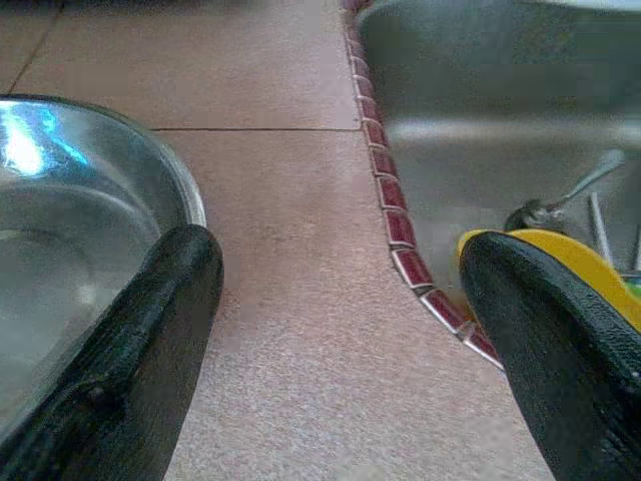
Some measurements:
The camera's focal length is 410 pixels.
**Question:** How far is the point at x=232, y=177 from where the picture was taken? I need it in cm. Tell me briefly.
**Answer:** 18.9 cm.

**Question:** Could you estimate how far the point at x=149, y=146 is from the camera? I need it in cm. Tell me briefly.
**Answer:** I'd say 15.7 cm.

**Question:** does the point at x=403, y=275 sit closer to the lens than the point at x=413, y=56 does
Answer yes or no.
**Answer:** Yes.

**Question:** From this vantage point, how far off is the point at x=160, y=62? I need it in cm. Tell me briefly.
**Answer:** 23.3 cm.

